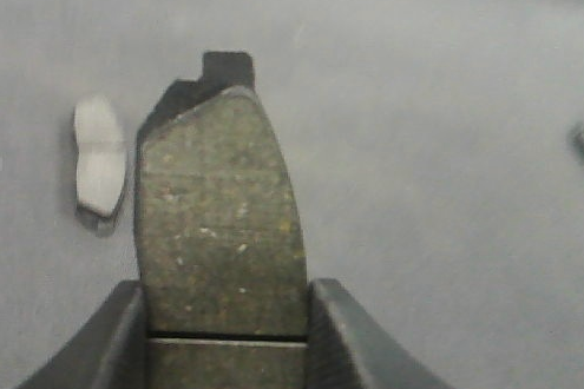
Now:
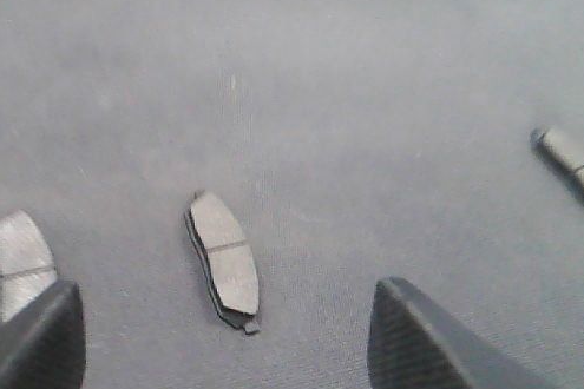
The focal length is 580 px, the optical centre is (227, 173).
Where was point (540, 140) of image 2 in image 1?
[579, 135]
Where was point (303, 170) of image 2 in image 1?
[355, 117]
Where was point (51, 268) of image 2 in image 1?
[123, 144]
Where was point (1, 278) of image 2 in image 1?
[78, 145]
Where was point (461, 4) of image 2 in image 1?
[517, 8]
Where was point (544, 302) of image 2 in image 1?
[565, 270]
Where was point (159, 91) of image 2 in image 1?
[230, 26]
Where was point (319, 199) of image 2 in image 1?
[367, 144]
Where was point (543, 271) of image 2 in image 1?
[567, 245]
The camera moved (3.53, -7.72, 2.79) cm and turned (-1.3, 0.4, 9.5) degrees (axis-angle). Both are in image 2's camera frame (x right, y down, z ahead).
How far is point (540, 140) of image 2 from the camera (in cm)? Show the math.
Match in image 1: (579, 135)
Lens distortion: small
Without the rotation = (579, 135) rotated by (1.3, -0.4, -9.5) degrees = (562, 65)
Parallax in y = 65 - 140 = -75 px
Pixels from centre = 65 - 173 = -108 px
Depth = (focal length * move down - pixels from centre * move ahead) / parallax = (580 * (-7.72) - (-108) * 2.79) / (-75) = (-4477.6 - (-301.32)) / (-75) = -4176.28 / (-75) = 55.7 cm
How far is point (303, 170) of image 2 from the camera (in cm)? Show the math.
Match in image 1: (355, 117)
Lens distortion: small
Without the rotation = (355, 117) rotated by (1.3, -0.4, -9.5) degrees = (339, 84)
Parallax in y = 84 - 170 = -86 px
Pixels from centre = 84 - 173 = -89 px
Depth = (focal length * move down - pixels from centre * move ahead) / parallax = (580 * (-7.72) - (-89) * 2.79) / (-86) = (-4477.6 - (-248.31)) / (-86) = -4229.29 / (-86) = 49.2 cm
